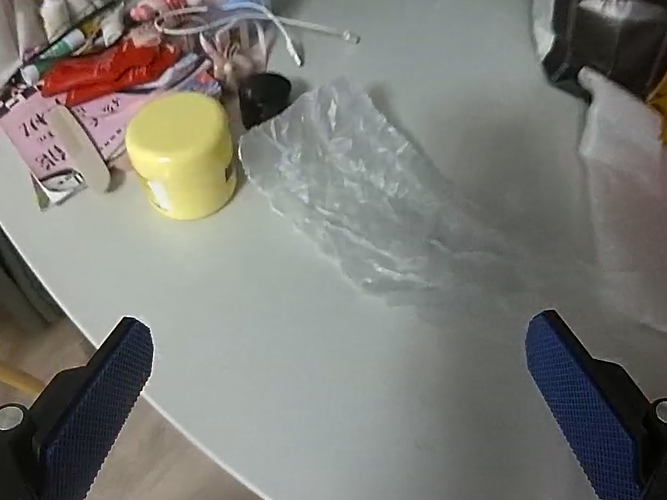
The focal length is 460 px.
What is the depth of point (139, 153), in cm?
31.1
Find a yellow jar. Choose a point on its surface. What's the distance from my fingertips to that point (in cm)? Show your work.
Where the fingertips would meet: pixel (336, 308), depth ≈ 13.1 cm
Yellow jar: pixel (177, 141), depth ≈ 31.5 cm
Ahead = object depth - fingertip depth = 31.5 - 13.1 = 18.4 cm
Right of the fingertips ≈ -11.5 cm
Down from the fingertips ≈ -6.9 cm
Total distance = √(ahead² + right² + down²) = √(18.4² + (-11.5)² + (-6.9)²) = 22.8 cm
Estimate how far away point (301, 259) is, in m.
0.348
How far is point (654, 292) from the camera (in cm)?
30.4
